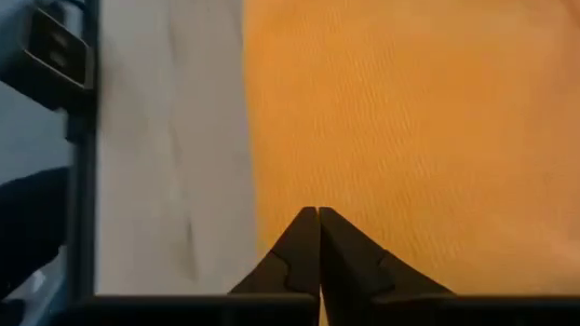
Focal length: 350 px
(1) Is pixel x=283, y=260 in excess of 20 cm from the lens?
A) Yes
B) No
Solution: B
(2) Tell me: pixel x=63, y=29 or pixel x=493, y=163, which is nearer the camera?
A) pixel x=63, y=29
B) pixel x=493, y=163
Solution: B
(3) Camera-wise, pixel x=158, y=28 or pixel x=82, y=197, which is closer?
A) pixel x=158, y=28
B) pixel x=82, y=197
Solution: B
